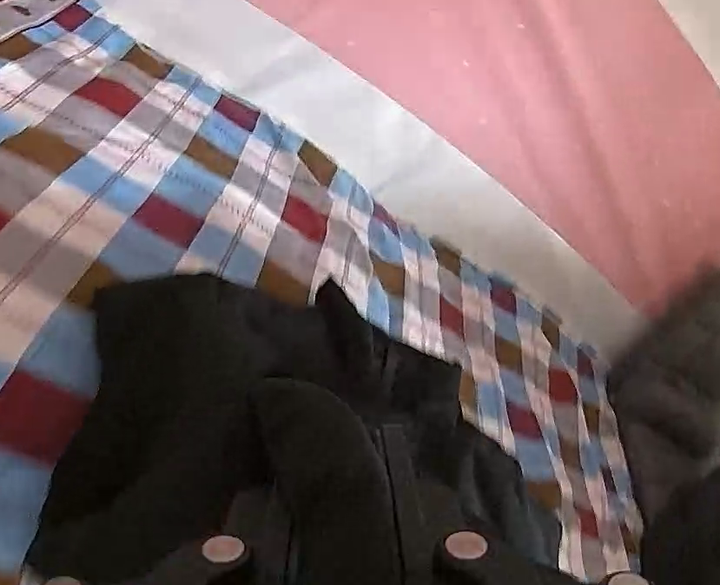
Query: Distance of pixel x=553, y=239 from the lens?
Result: Approximately 100.0cm
Query: Give me the depth of pixel x=120, y=52.
Result: Approximately 64.3cm
Query: Depth to pixel x=92, y=473, please.
Result: Approximately 28.4cm
Query: What's the z-distance of pixel x=113, y=288 from the camera?
Result: Approximately 40.0cm
